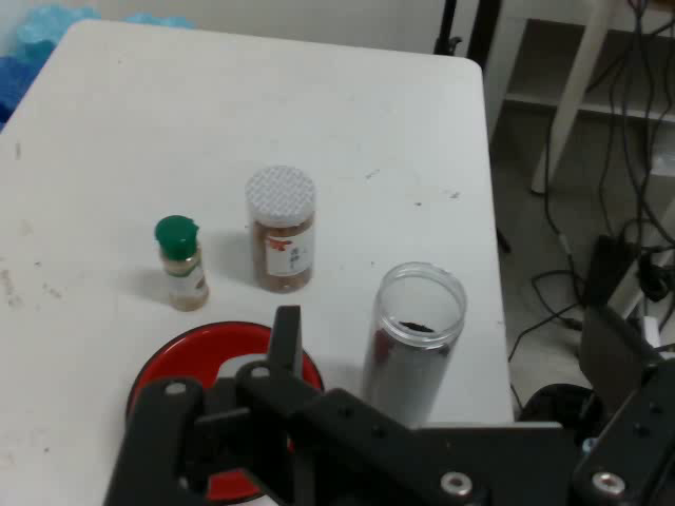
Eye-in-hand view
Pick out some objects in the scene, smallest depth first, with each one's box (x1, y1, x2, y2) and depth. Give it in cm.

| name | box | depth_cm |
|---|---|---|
| clear plastic jar | [363, 262, 466, 428] | 44.9 |
| red plate | [126, 322, 324, 504] | 54.8 |
| green-capped spice bottle | [155, 215, 209, 311] | 56.2 |
| jar with white lid | [246, 166, 315, 293] | 56.8 |
| blue plastic bag | [16, 4, 101, 66] | 100.4 |
| blue plastic bag | [124, 13, 195, 28] | 105.0 |

